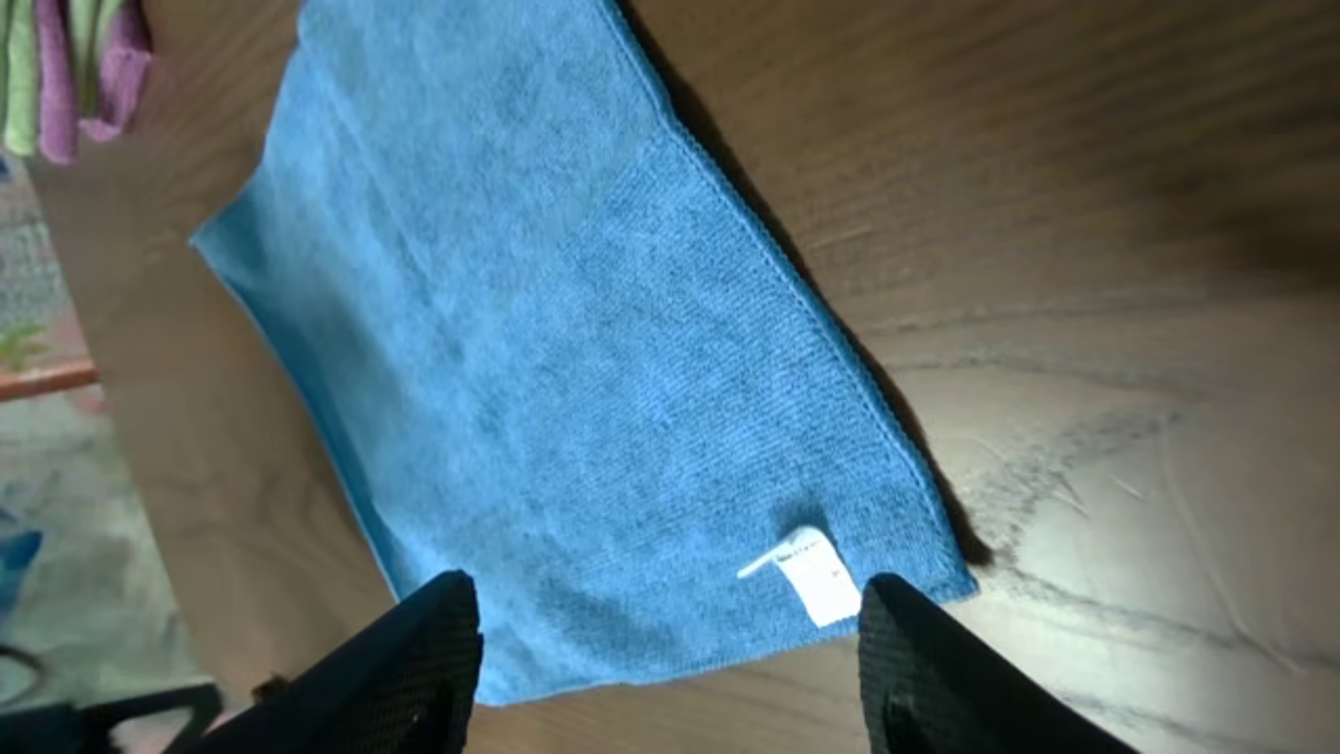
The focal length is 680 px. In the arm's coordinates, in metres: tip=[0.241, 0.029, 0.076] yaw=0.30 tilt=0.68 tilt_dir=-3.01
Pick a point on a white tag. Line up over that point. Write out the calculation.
White tag: at (807, 558)
Where the gripper would land: (900, 428)
Offset right in the picture ≈ -0.021 m
Offset up in the picture ≈ -0.044 m
Picture right, in the arm's axes = (cos(yaw), sin(yaw)) = (cos(0.30), sin(0.30)) = (0.955, 0.296)
Picture up, in the arm's axes = (-sin(yaw), cos(yaw)) = (-0.296, 0.955)
Move = offset right × picture right + offset up × picture up = -0.021 × (0.955, 0.296) + (-0.044) × (-0.296, 0.955) = (-0.007, -0.048) m
Target = tip + move = (0.241, 0.029) + (-0.007, -0.048) = (0.234, -0.019) m
Length of the move = √((-0.007)² + (-0.048)²) = 0.049 m
Lined up before moving (within 0.02 m)? 0.049 ≥ 0.02, so no
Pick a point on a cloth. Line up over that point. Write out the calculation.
Cloth: at (589, 388)
Where the gripper would land: (900, 428)
Offset right in the picture ≈ -0.106 m
Offset up in the picture ≈ -0.015 m (measured in the arm's xy plane; from this camera angle, the point appears above the landing spot)
Picture right, in the arm's axes = (cos(yaw), sin(yaw)) = (cos(0.30), sin(0.30)) = (0.955, 0.296)
Picture up, in the arm's axes = (-sin(yaw), cos(yaw)) = (-0.296, 0.955)
Move = offset right × picture right + offset up × picture up = -0.106 × (0.955, 0.296) + (-0.015) × (-0.296, 0.955) = (-0.097, -0.046) m
Target = tip + move = (0.241, 0.029) + (-0.097, -0.046) = (0.144, -0.017) m
Length of the move = √((-0.097)² + (-0.046)²) = 0.107 m
Lined up before moving (within 0.02 m)? 0.107 ≥ 0.02, so no
